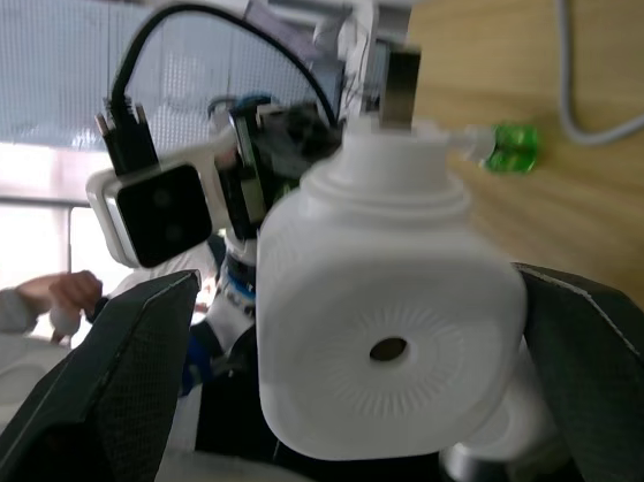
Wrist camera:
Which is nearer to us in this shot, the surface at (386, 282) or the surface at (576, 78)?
the surface at (386, 282)
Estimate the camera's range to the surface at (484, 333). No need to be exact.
89 millimeters
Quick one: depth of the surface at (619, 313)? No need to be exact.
71 millimeters
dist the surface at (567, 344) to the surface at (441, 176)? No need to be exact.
38 millimeters
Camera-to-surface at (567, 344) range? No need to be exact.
81 millimeters
